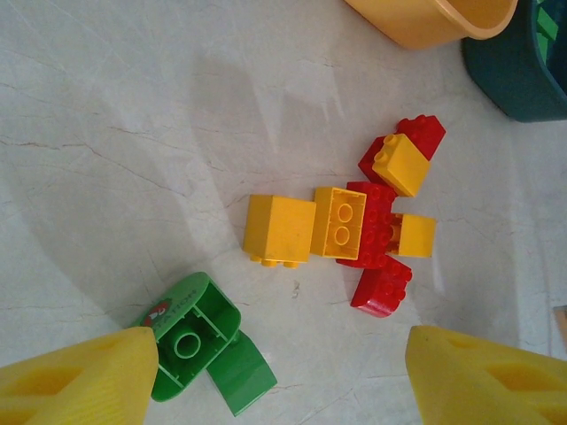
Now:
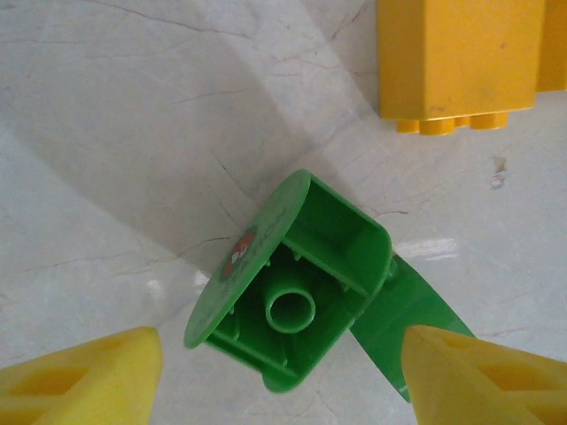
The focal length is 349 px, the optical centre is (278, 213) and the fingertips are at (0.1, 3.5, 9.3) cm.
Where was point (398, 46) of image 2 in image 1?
[257, 221]
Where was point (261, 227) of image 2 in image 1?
[175, 299]
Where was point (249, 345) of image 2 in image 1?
[160, 364]
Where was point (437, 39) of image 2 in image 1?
[273, 226]
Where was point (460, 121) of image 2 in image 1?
[279, 262]
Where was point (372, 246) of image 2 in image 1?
[231, 318]
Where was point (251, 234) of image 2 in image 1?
[166, 302]
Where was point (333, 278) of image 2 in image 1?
[212, 329]
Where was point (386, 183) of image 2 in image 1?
[240, 286]
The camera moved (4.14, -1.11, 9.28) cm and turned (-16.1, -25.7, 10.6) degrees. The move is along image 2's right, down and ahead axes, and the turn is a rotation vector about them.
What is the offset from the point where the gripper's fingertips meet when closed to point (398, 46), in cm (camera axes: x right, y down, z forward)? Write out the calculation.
Same point in image 1: (257, 221)
Lens distortion: small
Corrected for the turn = (257, 221) rotated by (16.1, 25.7, -10.6) degrees = (415, 105)
Shift in y = 105 - 46 = 59 px
Pixels from centre = 105 - 213 = -108 px
Depth = (focal length * move down - pixels from centre * move ahead) / shift = (349 * (-1.11) - (-108) * 9.28) / 59 = (-387.39 - (-1002.24)) / 59 = 614.85 / 59 = 10.4 cm
Right of the camera = (x - centre x) * depth / focal length = (398 - 278) * 10.4 / 349 = 3.6 cm
Down from the camera = (y - centre y) * depth / focal length = (46 - 213) * 10.4 / 349 = -5.0 cm
Offset = (right, down, depth) - fingertips = (3.6, -5.0, 10.4) - (0.1, 3.5, 9.3) = (3.5, -8.5, 1.1) cm
Between the fingers? no
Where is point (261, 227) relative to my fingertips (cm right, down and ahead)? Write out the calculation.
Same point in image 1: (175, 299)
Lens distortion: small
Corrected for the turn = (175, 299) rotated by (16.1, 25.7, -10.6) degrees = (343, 200)
Shift in x = 343 - 261 = 82 px
Pixels from centre = 343 - 278 = 65 px
Depth = (focal length * move right - pixels from centre * move ahead) / shift = (349 * 4.14 - 65 * 9.28) / 82 = (1444.86 - 603.2) / 82 = 841.66 / 82 = 10.3 cm
Right of the camera = (x - centre x) * depth / focal length = (261 - 278) * 10.3 / 349 = -0.5 cm
Down from the camera = (y - centre y) * depth / focal length = (227 - 213) * 10.3 / 349 = 0.4 cm
Offset = (right, down, depth) - fingertips = (-0.5, 0.4, 10.3) - (0.1, 3.5, 9.3) = (-0.6, -3.1, 1.0) cm
Between the fingers? no
